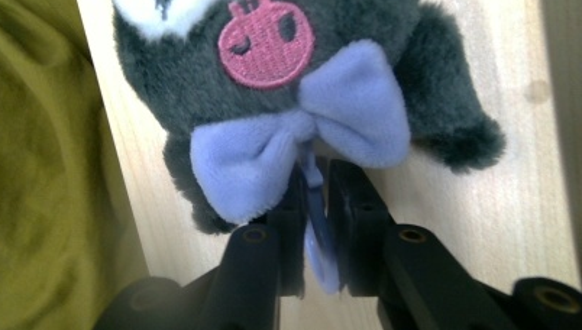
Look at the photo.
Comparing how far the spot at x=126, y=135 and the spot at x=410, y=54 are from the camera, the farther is the spot at x=126, y=135.
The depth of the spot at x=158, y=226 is 0.136 m.
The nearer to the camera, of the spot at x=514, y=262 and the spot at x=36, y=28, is the spot at x=514, y=262.
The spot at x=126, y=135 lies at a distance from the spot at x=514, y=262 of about 0.150 m.
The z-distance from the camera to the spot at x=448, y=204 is 0.101 m.
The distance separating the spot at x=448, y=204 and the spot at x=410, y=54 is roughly 0.050 m.
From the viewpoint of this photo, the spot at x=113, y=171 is 0.198 m away.
